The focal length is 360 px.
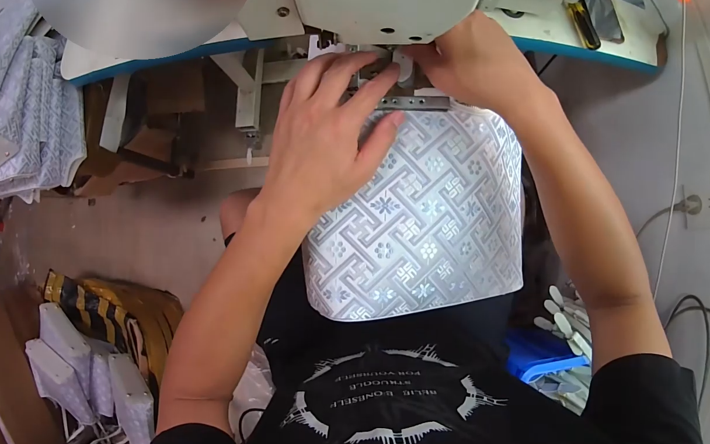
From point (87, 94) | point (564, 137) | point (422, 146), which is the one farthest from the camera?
point (87, 94)

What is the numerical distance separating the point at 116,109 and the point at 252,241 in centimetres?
64.7

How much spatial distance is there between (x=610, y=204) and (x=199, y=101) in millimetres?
1068

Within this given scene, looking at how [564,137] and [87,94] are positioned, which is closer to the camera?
[564,137]

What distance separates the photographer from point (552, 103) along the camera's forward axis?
260 mm

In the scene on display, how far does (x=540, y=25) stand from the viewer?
46.5 centimetres

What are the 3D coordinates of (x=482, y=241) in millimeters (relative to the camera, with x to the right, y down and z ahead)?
(138, 21, 379)

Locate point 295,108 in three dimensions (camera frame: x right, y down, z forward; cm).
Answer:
(-5.3, -9.9, 30.4)

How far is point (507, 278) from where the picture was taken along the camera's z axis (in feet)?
1.38

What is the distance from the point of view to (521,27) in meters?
0.46

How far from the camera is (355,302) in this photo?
0.34m

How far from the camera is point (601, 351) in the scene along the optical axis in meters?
0.27

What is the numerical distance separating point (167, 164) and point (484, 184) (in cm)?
104.0

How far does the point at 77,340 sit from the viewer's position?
86.0 centimetres

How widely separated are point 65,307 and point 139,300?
11.77 inches

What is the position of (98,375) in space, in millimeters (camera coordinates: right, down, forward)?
(-869, 502, 905)

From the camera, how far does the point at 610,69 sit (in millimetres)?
628

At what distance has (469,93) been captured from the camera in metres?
0.27

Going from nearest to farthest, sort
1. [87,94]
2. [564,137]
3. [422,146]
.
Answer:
[564,137] → [422,146] → [87,94]

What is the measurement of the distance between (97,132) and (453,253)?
0.74 meters

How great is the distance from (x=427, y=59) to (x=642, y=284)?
0.30 metres

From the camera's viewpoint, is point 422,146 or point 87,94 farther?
point 87,94

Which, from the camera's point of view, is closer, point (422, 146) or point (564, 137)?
point (564, 137)
